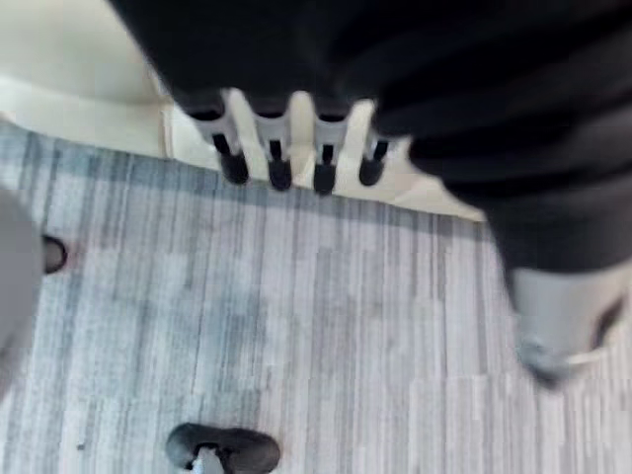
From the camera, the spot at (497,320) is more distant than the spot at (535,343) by 595 mm.
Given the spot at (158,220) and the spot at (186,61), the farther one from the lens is the spot at (158,220).
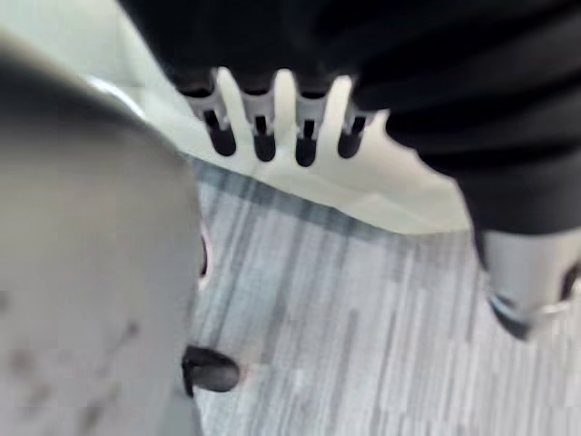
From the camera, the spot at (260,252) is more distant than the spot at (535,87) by 551 mm.
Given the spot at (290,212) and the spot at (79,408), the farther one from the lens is the spot at (290,212).
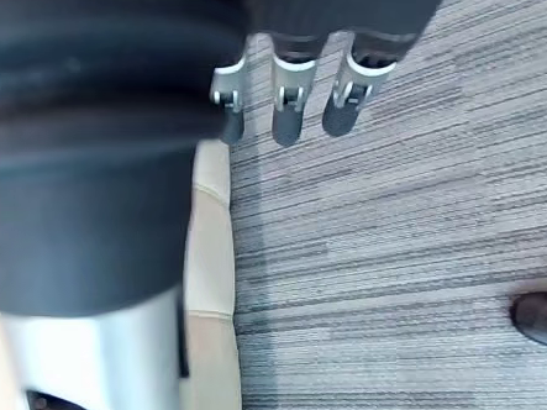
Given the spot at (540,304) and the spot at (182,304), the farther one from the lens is the spot at (540,304).
